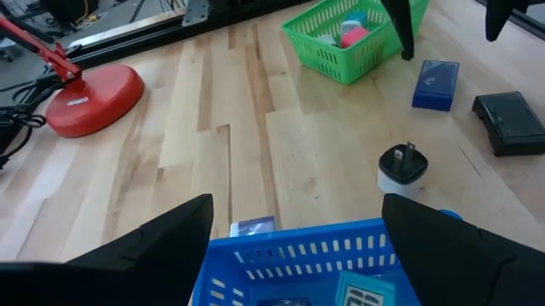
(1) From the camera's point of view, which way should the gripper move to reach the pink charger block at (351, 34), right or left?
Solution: Right.
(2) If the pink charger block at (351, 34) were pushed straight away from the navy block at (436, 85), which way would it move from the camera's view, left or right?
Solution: Left.
